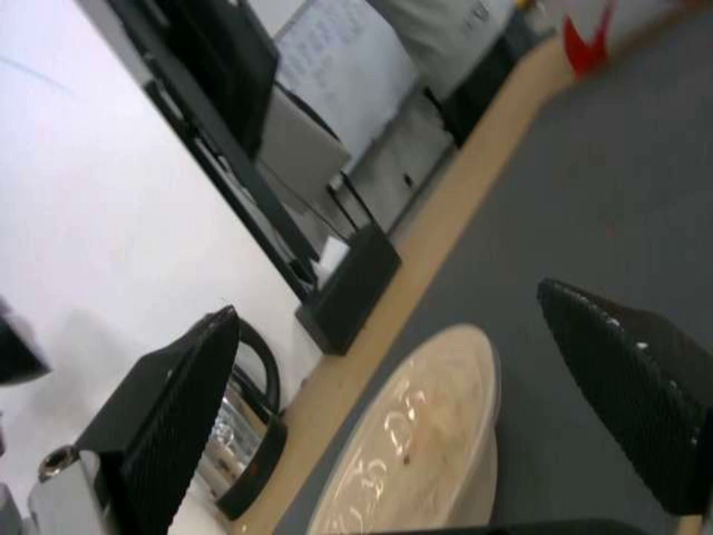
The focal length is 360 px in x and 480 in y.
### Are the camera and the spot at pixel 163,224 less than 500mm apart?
No.

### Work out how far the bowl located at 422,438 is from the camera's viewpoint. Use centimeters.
31.0cm.

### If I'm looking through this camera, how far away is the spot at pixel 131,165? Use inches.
26.5in.

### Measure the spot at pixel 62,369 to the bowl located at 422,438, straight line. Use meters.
0.661m.

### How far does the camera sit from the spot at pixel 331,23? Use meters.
2.756m.

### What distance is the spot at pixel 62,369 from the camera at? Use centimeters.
62.9cm.

